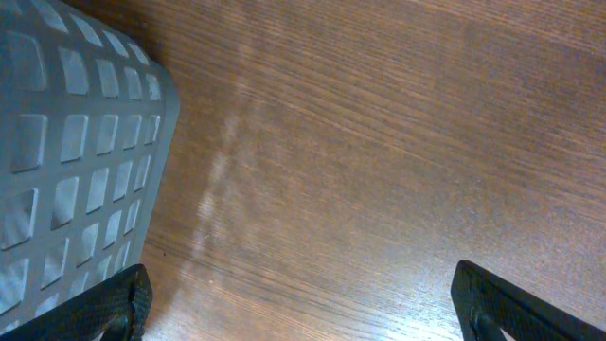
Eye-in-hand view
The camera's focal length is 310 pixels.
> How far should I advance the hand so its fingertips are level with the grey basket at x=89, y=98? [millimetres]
Depth-wise, along the approach, the grey basket at x=89, y=98 lies in front of the fingers by 82 millimeters.
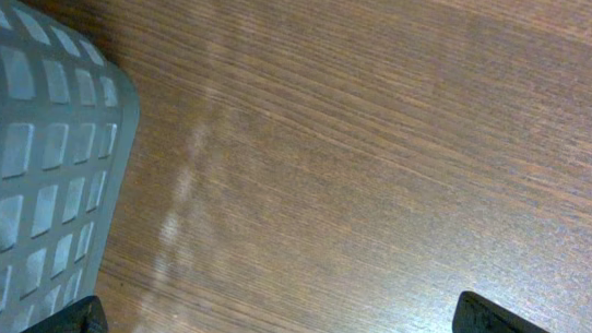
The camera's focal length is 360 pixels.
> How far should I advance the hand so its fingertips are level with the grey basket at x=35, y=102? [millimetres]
Depth-wise, along the approach, the grey basket at x=35, y=102 lies in front of the fingers by 83 millimeters.
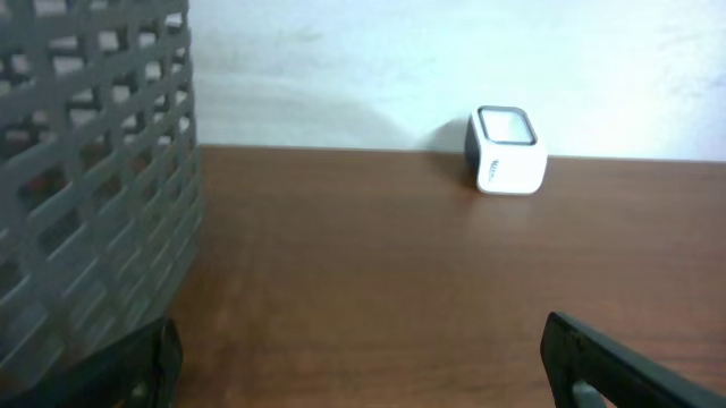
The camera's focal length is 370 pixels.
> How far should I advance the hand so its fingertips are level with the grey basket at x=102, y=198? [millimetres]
Depth-wise, along the approach, the grey basket at x=102, y=198 lies in front of the fingers by 107 millimeters.
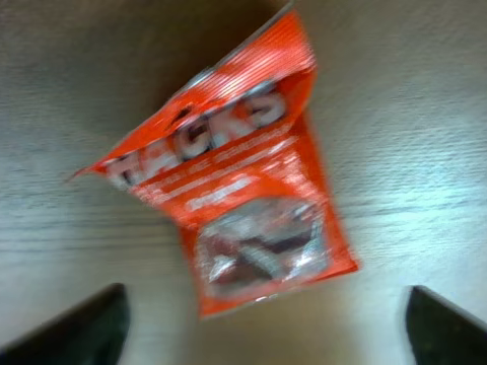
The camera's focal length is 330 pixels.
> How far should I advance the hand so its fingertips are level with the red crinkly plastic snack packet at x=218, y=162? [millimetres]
Depth-wise, along the approach, the red crinkly plastic snack packet at x=218, y=162 lies in front of the fingers by 65 millimeters.
